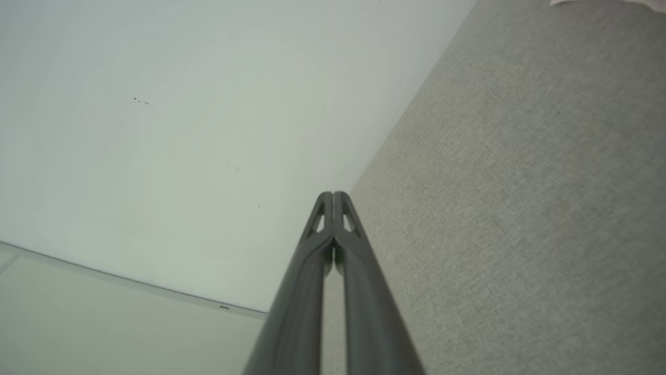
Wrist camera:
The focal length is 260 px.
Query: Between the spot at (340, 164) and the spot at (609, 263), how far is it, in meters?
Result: Around 0.569 m, point to point.
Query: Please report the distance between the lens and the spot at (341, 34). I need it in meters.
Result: It's roughly 0.499 m from the lens.
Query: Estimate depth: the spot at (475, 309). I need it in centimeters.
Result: 17.1 cm from the camera.
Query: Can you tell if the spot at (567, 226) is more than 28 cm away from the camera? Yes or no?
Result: no
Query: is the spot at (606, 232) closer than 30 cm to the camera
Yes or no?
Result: yes
